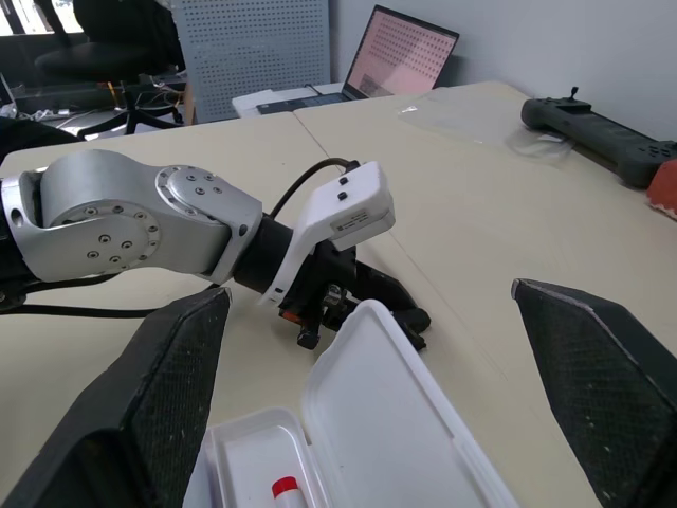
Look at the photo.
Depth reading at the spot at <268, 493>? Use inches. Just the number. 8.9
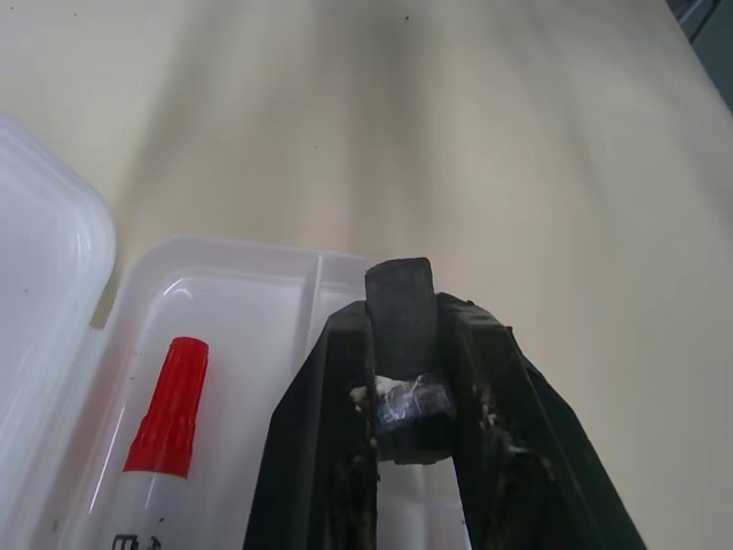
Depth reading at the spot at <72, 180>? Use inches. Just the number. 5.6
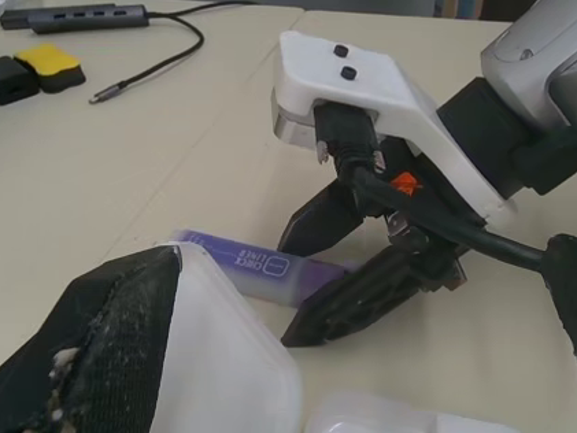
Depth reading at the spot at <259, 167>? Use inches. Just the number. 14.4
